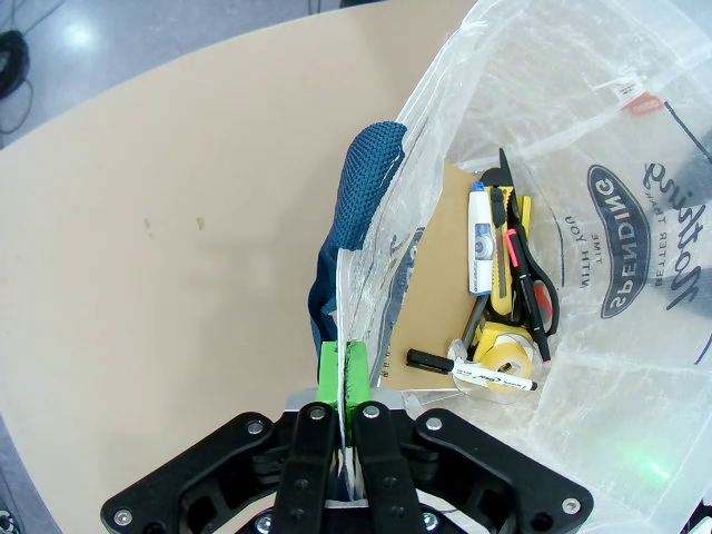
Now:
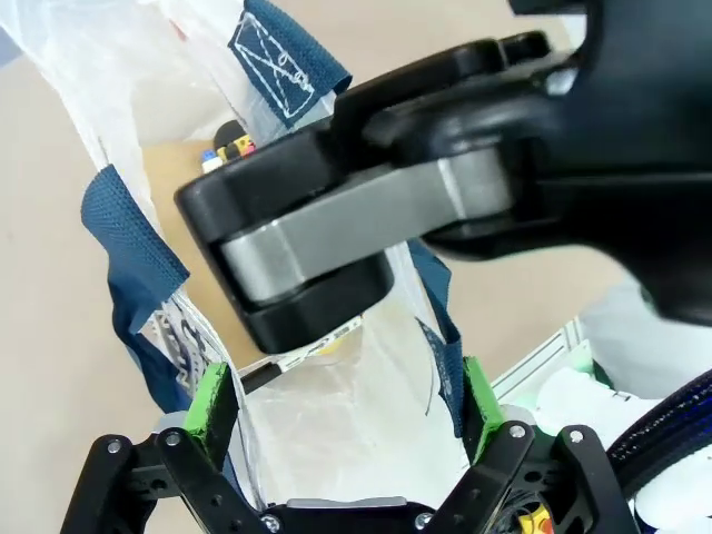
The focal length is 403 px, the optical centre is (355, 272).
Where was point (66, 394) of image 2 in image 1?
[232, 388]
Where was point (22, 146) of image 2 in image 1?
[221, 129]
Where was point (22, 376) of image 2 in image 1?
[183, 363]
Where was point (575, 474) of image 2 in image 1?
on the gripper
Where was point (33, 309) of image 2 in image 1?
[213, 297]
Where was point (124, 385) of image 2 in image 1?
[302, 387]
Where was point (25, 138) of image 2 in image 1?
[224, 121]
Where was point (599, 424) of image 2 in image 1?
[705, 474]
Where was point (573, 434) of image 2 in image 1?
on the gripper
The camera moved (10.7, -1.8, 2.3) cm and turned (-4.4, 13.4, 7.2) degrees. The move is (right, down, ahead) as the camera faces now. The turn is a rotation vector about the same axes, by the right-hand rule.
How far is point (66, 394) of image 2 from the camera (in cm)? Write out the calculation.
Match in image 1: (232, 388)
Lens distortion: too large to triangulate
Depth ≈ 33.5 cm
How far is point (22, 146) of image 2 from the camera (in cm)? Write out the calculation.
Match in image 1: (221, 129)
Lens distortion: too large to triangulate
Depth ≈ 29.9 cm
